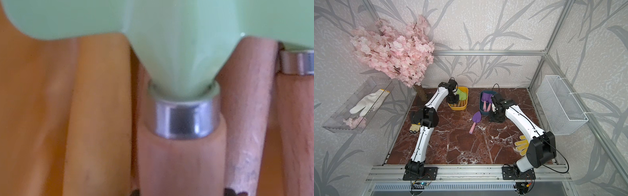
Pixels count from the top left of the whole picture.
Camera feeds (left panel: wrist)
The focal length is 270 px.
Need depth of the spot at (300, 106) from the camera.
It's 9.6 cm away.
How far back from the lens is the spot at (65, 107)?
Estimated at 11.9 cm.
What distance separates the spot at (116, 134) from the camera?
I'd estimate 10.1 cm.
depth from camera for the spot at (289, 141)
The camera is 10.2 cm from the spot at (289, 141).
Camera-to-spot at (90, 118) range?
I'd estimate 10.0 cm.
